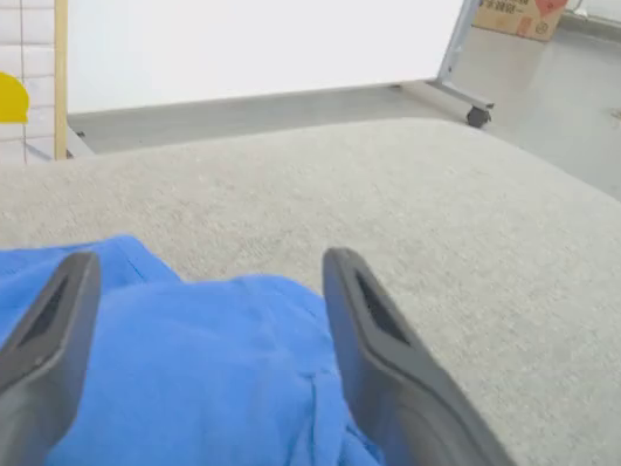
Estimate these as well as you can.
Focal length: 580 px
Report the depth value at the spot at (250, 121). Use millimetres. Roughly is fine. 1162 mm
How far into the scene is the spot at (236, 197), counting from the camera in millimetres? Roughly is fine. 366 mm
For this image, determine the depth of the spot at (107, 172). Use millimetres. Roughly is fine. 351 mm
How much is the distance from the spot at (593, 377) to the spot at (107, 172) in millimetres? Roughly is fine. 287 mm
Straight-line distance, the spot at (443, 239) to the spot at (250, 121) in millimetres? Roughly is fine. 834 mm
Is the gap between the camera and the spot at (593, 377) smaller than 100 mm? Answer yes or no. No
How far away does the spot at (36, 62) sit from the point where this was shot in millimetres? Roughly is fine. 698 mm
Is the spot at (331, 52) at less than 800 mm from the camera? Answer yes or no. No
